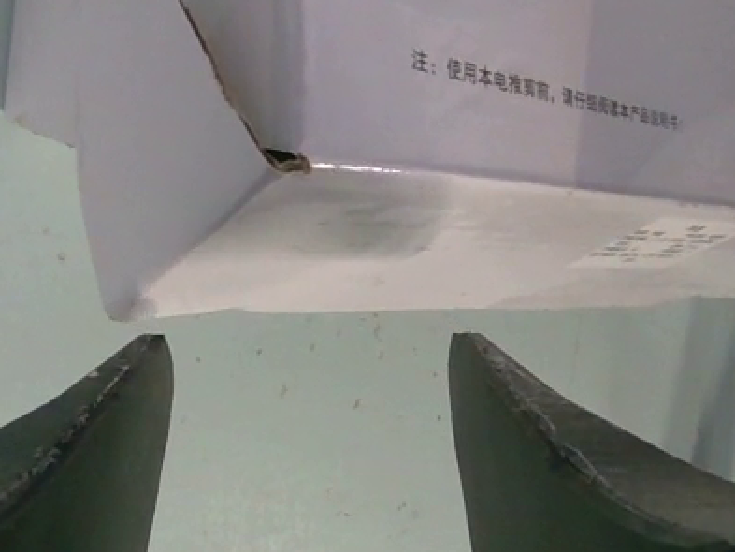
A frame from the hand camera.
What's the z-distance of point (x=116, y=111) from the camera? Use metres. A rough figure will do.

Close to 0.13 m.

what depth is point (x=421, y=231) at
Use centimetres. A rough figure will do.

Its depth is about 15 cm.

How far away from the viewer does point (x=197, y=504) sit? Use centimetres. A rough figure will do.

Depth: 27 cm.

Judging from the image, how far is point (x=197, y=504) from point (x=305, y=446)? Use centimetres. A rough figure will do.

It's about 5 cm.

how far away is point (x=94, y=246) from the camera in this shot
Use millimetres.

About 144 mm.

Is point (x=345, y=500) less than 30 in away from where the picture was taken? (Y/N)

Y.

